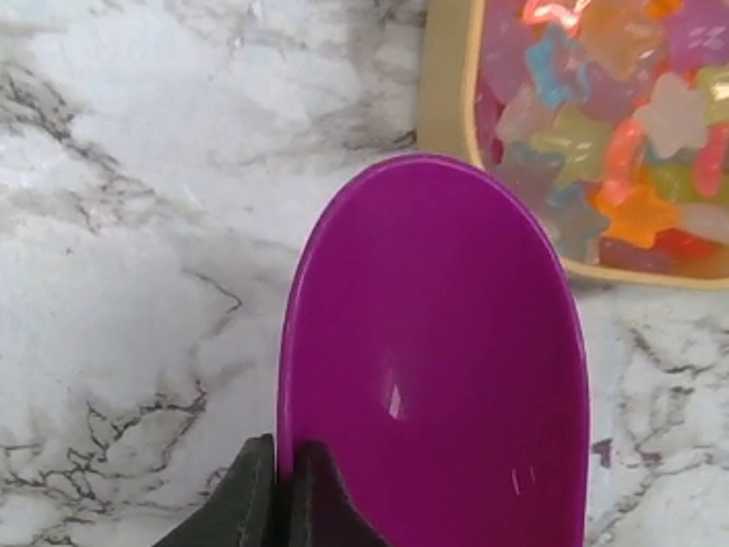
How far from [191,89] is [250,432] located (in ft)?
0.300

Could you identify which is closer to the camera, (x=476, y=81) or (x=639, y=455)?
(x=476, y=81)

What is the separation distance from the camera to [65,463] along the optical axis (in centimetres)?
20.3

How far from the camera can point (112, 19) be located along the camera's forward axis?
208mm

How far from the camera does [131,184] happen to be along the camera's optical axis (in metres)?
0.209

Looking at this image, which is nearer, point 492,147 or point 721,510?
point 492,147

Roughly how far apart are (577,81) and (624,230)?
0.131ft

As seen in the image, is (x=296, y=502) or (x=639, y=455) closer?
(x=296, y=502)

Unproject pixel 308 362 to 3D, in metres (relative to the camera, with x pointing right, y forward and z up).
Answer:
(-0.010, 0.147, -0.016)

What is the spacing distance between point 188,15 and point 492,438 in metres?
0.132

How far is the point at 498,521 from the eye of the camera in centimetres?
16.1

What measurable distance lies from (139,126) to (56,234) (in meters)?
0.035

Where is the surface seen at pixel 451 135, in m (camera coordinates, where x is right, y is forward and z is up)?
(0.020, 0.195, 0.032)

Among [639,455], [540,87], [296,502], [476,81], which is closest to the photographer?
[296,502]

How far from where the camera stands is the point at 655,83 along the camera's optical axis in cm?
21.9

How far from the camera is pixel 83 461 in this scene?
0.670 feet

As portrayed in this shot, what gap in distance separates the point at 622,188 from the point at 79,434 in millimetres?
155

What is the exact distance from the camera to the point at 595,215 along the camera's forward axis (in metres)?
0.215

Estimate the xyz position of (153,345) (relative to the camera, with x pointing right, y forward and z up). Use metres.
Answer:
(-0.055, 0.209, -0.019)

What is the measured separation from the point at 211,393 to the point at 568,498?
99mm

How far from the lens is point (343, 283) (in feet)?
0.503

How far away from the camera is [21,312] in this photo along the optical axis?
0.660 ft

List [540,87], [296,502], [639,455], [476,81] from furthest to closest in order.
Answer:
[639,455] > [540,87] > [476,81] > [296,502]
